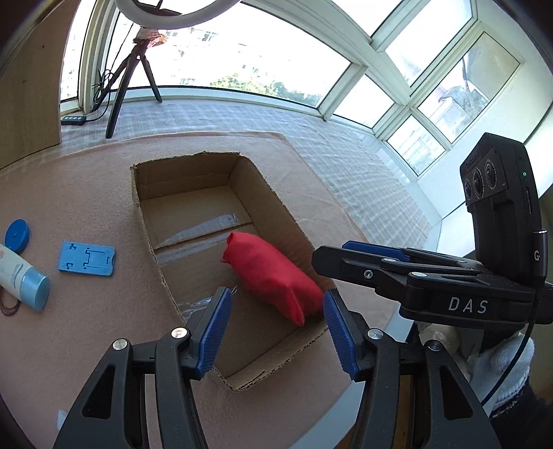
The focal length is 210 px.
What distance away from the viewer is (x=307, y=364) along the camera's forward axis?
0.233 meters

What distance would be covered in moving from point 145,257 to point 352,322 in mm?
226

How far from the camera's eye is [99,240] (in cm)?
18.9

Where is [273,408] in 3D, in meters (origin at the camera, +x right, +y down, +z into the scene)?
(-0.005, 0.195, 0.183)

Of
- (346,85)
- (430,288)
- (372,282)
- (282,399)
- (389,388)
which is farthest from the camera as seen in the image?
(346,85)

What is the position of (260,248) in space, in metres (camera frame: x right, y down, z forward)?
(-0.018, 0.013, 0.223)

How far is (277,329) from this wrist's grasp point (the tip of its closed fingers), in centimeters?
13.4

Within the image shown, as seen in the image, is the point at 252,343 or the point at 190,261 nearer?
the point at 252,343

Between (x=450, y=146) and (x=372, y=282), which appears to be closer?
(x=372, y=282)

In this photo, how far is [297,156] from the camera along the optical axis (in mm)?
499

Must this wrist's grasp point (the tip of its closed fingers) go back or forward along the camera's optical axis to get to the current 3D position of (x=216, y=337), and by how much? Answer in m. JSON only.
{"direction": "back", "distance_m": 0.041}

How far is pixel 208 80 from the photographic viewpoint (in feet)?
1.528

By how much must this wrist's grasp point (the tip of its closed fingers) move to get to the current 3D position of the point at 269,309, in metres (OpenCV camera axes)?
(-0.011, 0.055, 0.119)

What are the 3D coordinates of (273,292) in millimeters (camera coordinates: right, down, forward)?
(-4, 57, 210)

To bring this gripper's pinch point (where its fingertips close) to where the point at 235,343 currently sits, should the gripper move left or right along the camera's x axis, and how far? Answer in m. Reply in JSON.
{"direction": "left", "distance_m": 0.046}

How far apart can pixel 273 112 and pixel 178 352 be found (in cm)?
72.1

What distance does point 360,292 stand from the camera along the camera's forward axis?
34.9 cm

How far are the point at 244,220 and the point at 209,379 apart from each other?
216 millimetres

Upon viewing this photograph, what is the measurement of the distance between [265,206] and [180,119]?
0.306m

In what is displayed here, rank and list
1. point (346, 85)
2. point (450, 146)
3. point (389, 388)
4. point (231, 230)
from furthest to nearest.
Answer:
point (450, 146)
point (346, 85)
point (231, 230)
point (389, 388)

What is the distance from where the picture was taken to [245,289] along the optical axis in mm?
251

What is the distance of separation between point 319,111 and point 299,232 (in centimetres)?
80.9

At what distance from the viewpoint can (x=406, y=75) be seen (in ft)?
2.743

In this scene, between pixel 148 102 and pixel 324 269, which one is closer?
pixel 324 269

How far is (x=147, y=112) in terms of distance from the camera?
1.139 ft

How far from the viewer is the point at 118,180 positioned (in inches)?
9.45

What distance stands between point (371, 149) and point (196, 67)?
920 mm
